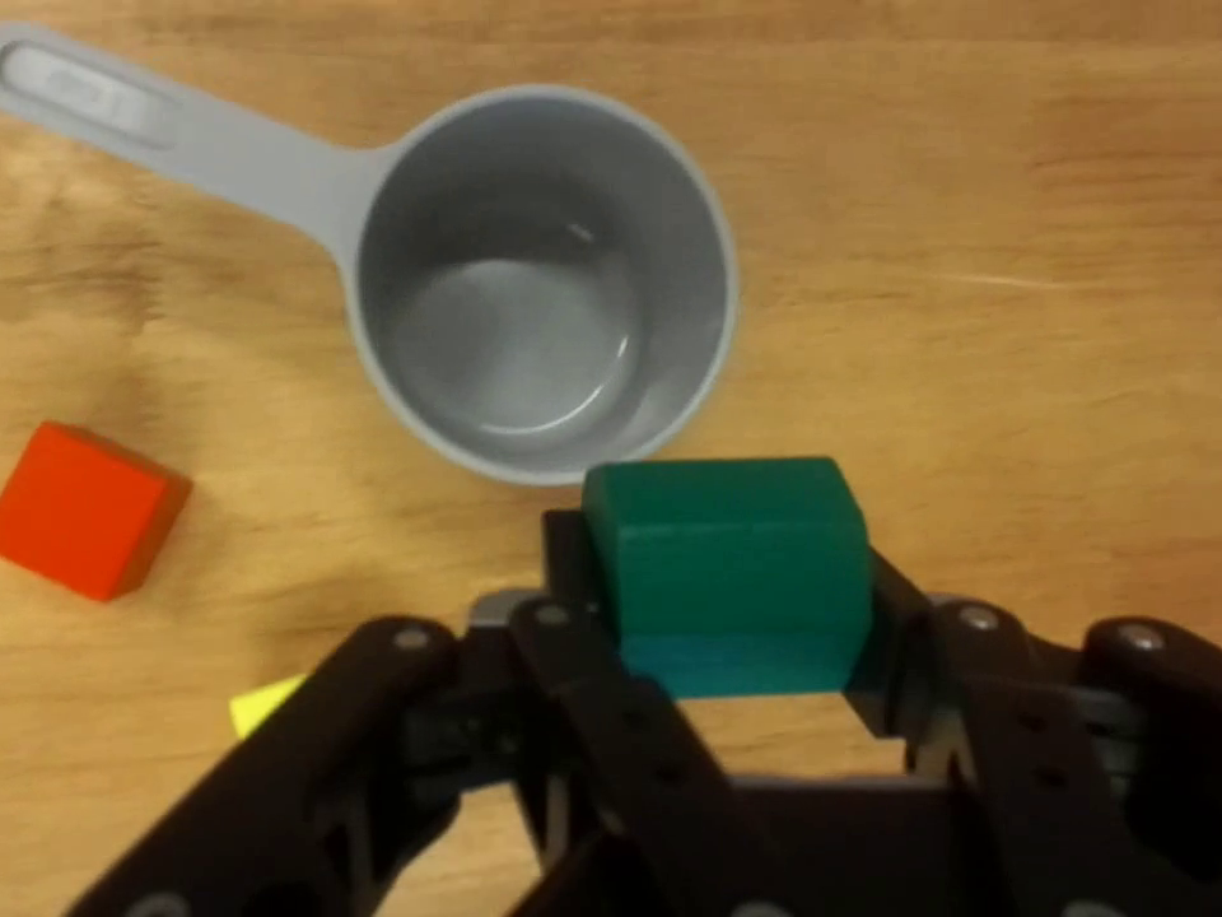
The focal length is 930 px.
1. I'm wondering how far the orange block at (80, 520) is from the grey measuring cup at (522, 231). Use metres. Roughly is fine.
0.13 meters
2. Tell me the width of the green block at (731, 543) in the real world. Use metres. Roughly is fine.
0.04 meters
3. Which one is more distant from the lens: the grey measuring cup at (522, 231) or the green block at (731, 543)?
The grey measuring cup
